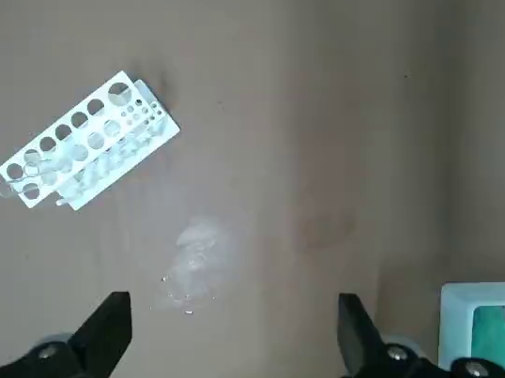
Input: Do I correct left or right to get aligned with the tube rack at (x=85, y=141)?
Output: Left.
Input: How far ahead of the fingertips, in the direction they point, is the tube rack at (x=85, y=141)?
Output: Around 0.339 metres.
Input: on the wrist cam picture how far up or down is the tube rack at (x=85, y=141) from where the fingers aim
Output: 0.062 metres up.
